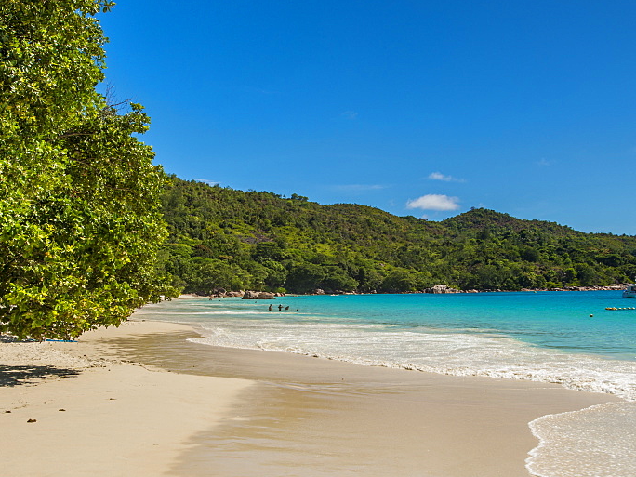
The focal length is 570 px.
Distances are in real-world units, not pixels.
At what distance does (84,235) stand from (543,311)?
63.1 metres

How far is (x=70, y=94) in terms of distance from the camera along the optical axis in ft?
41.9

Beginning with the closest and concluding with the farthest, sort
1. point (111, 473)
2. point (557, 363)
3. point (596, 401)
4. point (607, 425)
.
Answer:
point (111, 473), point (607, 425), point (596, 401), point (557, 363)

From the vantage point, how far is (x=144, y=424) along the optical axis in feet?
29.5

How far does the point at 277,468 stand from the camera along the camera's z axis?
662cm

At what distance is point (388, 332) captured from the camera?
34688mm

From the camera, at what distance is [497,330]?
36.2 m

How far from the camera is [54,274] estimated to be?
1079 centimetres

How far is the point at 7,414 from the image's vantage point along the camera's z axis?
31.2 ft

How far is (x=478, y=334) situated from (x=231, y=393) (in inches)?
927

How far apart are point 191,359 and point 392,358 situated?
23.5 ft

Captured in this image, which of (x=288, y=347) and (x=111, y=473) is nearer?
(x=111, y=473)

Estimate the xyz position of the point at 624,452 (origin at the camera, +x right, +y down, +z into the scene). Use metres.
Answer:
(4.24, 2.97, 7.39)

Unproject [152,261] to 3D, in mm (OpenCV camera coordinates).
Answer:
(-4852, 710, 17377)

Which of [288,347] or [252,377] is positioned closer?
[252,377]

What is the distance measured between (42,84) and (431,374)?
39.0 ft

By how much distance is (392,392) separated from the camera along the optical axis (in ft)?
41.8

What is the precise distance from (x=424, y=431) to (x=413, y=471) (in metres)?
2.22

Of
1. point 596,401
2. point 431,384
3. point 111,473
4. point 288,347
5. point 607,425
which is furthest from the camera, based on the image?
point 288,347

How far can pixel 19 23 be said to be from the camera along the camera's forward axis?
11.0 meters

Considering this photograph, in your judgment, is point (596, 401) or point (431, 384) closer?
point (596, 401)

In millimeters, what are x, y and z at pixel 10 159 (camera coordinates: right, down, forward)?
(-4643, -1189, 9186)

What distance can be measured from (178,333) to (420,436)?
27.8m
